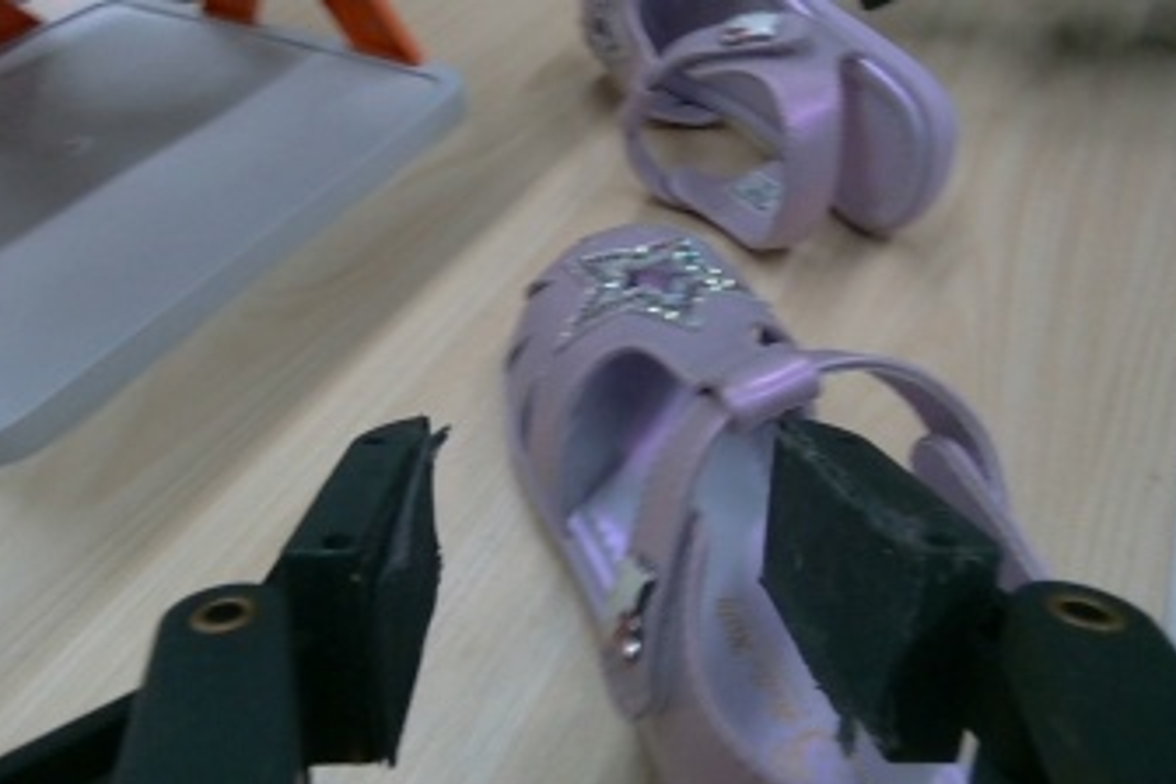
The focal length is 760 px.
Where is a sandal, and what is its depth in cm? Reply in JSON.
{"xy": [775, 68], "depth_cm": 21.9}
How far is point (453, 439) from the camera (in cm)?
21.1
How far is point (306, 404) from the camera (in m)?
0.223
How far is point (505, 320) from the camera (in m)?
0.241
